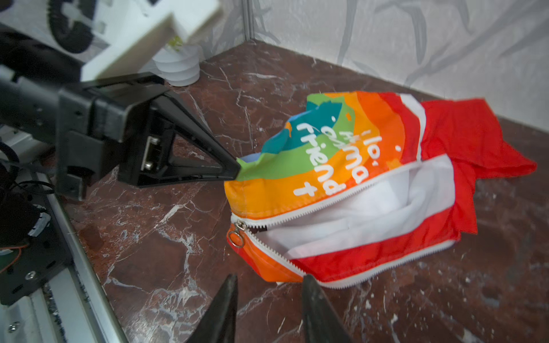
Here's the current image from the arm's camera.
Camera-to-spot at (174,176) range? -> ~15.6 cm
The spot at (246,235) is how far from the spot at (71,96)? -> ~16.1 cm
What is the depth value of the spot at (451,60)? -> ~45.3 cm
